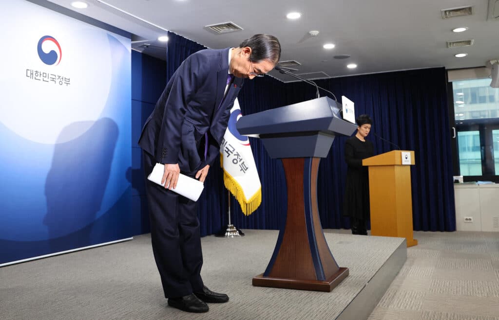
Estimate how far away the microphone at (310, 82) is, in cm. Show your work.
Edge pixels: (278, 65), (336, 100)
Physical size parallel to the image plane ~ 38.4 cm
Size in the image = sqrt((336 - 278)**2 + (100 - 65)**2) = 68 px
Focal length ~ 420 px
Distance = focal length * physical size / size in the image = 420 * 38.4 / 68 = 237.2 cm
